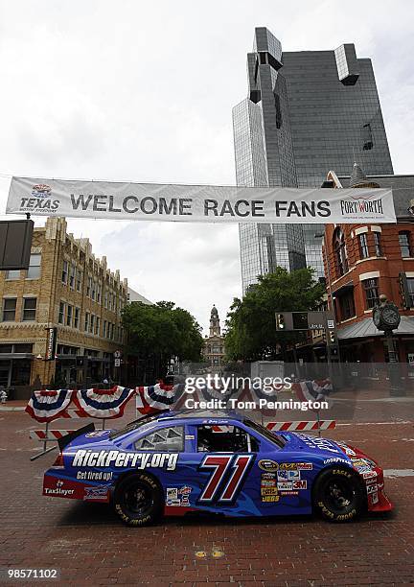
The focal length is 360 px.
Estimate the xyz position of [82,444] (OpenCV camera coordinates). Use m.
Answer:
(-1.93, 2.34, 5.57)

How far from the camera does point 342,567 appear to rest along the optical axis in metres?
3.96

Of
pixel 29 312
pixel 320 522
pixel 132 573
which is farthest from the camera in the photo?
pixel 29 312

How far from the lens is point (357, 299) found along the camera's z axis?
31188 mm

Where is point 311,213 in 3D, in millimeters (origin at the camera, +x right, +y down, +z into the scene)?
(2538, -1935, 8672)

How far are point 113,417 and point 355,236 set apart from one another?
27.2m

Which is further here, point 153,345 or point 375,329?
point 153,345

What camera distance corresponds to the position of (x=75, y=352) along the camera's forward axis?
3177 centimetres

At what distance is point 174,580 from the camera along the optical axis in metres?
3.75

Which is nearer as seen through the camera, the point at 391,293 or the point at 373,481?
the point at 373,481

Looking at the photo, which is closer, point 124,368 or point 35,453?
point 35,453

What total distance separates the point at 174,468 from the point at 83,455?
1372 millimetres

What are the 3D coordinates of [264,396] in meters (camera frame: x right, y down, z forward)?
(2.19, 3.96, 13.79)

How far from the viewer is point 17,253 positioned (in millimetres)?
7266

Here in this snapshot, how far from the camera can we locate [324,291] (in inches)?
1452

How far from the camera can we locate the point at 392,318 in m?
22.2

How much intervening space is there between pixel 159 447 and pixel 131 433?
569mm

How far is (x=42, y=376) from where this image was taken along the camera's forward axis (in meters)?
26.0

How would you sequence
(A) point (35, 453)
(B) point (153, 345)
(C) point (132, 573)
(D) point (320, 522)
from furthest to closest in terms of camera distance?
(B) point (153, 345)
(A) point (35, 453)
(D) point (320, 522)
(C) point (132, 573)

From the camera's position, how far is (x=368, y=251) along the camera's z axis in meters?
30.4

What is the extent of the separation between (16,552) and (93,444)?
1.54 metres

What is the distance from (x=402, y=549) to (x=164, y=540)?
2.93 metres

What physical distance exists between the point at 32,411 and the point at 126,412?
11323mm
